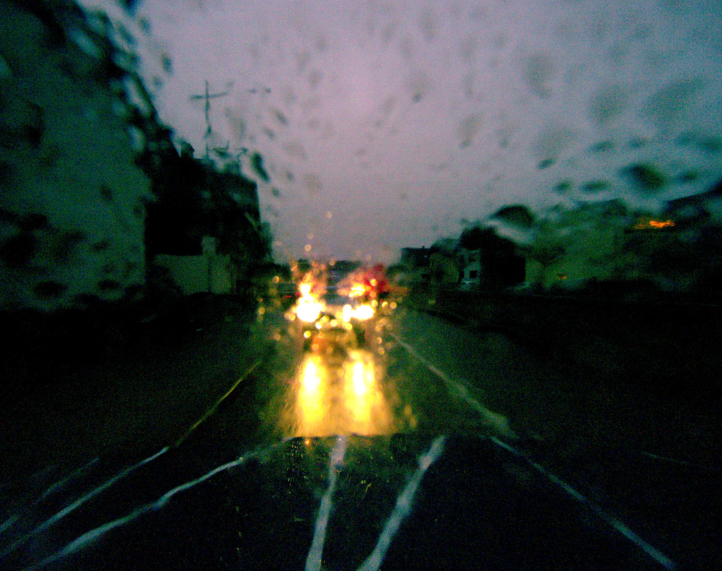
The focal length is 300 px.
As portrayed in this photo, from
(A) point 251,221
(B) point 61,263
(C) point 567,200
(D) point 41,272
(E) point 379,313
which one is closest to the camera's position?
(D) point 41,272

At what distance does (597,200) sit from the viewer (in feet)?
101

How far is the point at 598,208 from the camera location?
28603mm

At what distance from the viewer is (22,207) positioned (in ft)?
21.9

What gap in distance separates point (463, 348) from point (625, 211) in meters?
28.1

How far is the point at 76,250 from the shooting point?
8.11 metres

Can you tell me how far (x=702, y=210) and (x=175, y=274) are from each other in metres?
35.9

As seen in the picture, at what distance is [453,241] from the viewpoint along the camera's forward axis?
60498mm

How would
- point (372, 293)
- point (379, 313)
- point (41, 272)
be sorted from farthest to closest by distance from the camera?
point (372, 293) > point (379, 313) > point (41, 272)

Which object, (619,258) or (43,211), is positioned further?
(619,258)

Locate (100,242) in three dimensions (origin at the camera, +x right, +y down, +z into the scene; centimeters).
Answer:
(-839, -137, 896)

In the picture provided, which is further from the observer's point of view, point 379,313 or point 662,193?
point 662,193

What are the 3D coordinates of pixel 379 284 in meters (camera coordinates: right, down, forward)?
(1.10, -0.04, 18.80)

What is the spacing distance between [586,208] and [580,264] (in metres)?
5.10

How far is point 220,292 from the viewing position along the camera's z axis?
62.5 ft

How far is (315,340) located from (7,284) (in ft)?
24.1

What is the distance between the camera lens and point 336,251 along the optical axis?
796 cm

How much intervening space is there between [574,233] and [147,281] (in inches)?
1369

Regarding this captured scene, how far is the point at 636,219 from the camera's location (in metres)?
26.6

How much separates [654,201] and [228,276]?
34.7 meters

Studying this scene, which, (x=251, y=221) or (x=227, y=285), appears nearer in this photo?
(x=227, y=285)

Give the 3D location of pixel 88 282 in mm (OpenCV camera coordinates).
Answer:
(-8376, -92, 8519)

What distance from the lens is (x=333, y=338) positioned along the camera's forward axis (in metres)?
7.80
